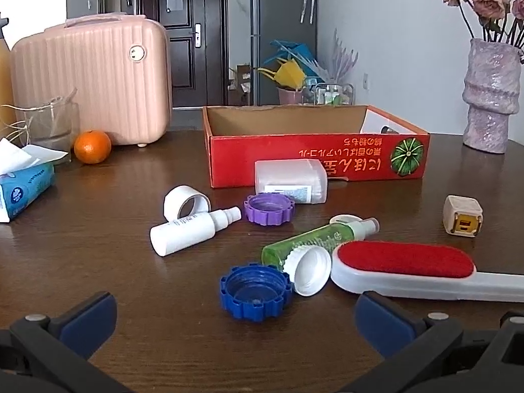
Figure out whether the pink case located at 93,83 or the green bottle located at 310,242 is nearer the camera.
the green bottle
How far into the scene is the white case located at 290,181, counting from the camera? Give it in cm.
roughly 43.4 cm
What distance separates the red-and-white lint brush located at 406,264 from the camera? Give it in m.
roughly 0.280 m
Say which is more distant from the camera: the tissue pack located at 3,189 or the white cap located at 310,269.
the tissue pack
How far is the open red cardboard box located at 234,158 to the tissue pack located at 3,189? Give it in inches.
roughly 11.6 in
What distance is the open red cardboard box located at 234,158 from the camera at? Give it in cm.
roughly 48.0 cm
